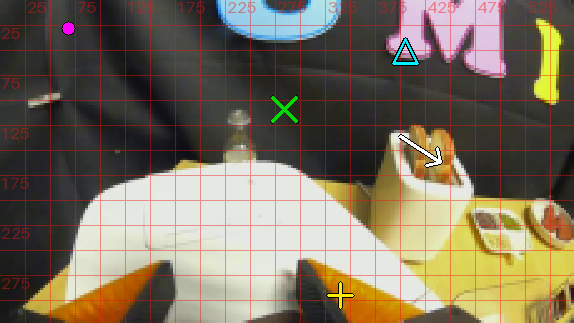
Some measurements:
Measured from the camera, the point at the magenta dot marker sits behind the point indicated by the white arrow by 5.3 inches.
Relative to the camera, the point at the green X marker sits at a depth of 23.4 inches.
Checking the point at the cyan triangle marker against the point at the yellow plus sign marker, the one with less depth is the point at the yellow plus sign marker.
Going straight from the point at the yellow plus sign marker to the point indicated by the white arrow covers 12.0 inches.
